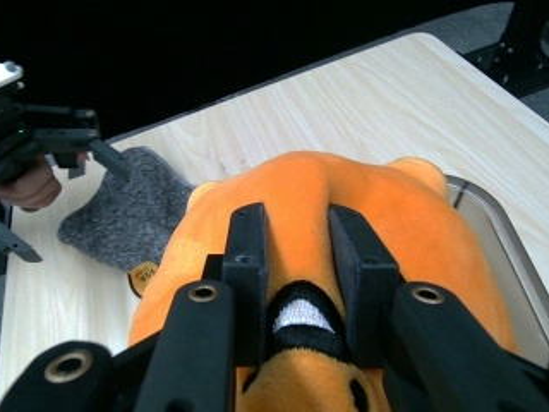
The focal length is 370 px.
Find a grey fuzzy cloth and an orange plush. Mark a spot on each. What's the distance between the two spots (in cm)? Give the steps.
Grey fuzzy cloth: at (119, 229), depth ≈ 36.3 cm
Orange plush: at (306, 380), depth ≈ 7.0 cm
Offset across the image ≈ 14.4 cm
Depth offset = 36.3 − 7.0 = 29.3 cm
Distance = √(offset across the image² + depth offset²) = √(14.4² + 29.3²) = 32.6 cm
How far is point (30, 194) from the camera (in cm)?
33.4
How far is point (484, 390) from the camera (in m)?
0.05
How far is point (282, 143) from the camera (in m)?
0.45
